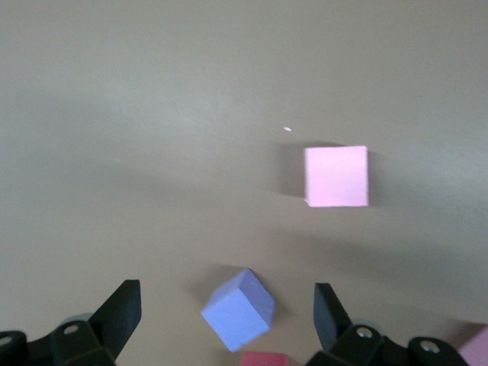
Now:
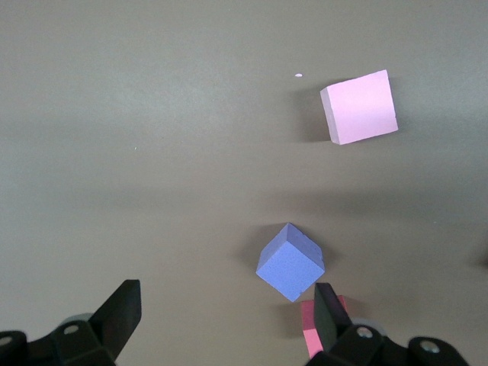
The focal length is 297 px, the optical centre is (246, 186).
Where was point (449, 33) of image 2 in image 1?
[433, 126]
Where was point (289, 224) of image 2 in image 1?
[248, 270]
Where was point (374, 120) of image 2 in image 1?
[346, 191]
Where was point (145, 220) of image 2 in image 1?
[107, 232]
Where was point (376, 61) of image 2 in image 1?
[362, 133]
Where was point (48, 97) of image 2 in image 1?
[44, 90]
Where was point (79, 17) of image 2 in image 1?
[95, 26]
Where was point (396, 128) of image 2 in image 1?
[365, 203]
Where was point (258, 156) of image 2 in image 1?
[232, 196]
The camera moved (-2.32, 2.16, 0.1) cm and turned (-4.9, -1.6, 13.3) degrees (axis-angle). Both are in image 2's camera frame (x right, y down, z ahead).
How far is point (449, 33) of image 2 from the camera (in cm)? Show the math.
Same point in image 1: (433, 126)
Lens distortion: small
Corrected for the turn = (433, 126) rotated by (4.9, 1.6, -13.3) degrees = (427, 53)
Shift in x = 427 − 449 = -22 px
Pixels from centre = 427 − 246 = 181 px
Depth = (focal length × move right − pixels from centre × move ahead) / shift = (297 × (-2.32) − 181 × 0.1) / (-22) = (-689.04 − 18.1) / (-22) = -707.14 / (-22) = 32.1 cm
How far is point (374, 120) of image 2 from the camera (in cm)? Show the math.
Same point in image 1: (346, 191)
Lens distortion: small
Corrected for the turn = (346, 191) rotated by (4.9, 1.6, -13.3) degrees = (351, 141)
Shift in x = 351 − 374 = -23 px
Pixels from centre = 351 − 246 = 105 px
Depth = (focal length × move right − pixels from centre × move ahead) / shift = (297 × (-2.32) − 105 × 0.1) / (-23) = (-689.04 − 10.5) / (-23) = -699.54 / (-23) = 30.4 cm
